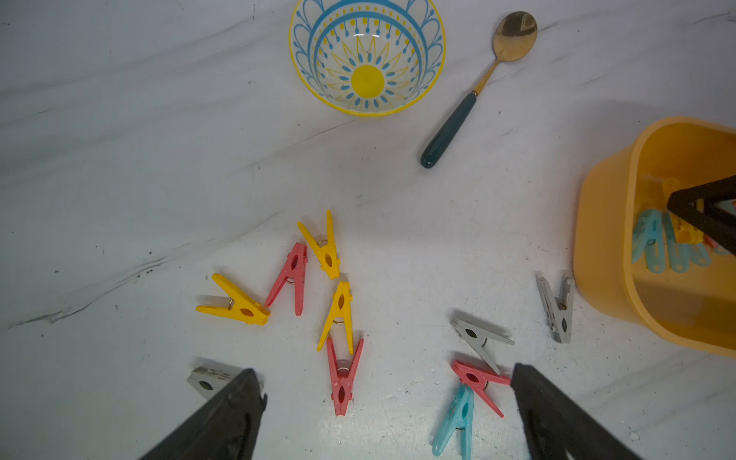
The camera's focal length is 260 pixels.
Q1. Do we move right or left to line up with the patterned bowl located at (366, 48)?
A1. left

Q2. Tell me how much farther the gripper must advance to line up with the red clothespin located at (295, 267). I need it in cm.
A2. 11.5 cm

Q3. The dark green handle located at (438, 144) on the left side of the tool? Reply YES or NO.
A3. NO

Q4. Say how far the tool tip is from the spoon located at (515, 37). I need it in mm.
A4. 310 mm

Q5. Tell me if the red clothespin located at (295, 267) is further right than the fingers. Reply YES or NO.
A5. NO

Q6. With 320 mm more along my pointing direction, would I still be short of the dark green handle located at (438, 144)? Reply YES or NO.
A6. NO

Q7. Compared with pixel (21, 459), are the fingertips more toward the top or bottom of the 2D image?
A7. top

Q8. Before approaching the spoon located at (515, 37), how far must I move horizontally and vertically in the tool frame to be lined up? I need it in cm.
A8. right by 13.5 cm, then up by 13.3 cm

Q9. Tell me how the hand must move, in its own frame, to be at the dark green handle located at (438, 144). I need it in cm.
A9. right by 5.6 cm, then up by 4.7 cm, then forward by 18.3 cm

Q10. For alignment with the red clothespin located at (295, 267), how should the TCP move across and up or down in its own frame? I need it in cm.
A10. left by 6.8 cm, then down by 3.4 cm

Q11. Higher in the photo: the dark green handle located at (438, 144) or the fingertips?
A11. the dark green handle located at (438, 144)

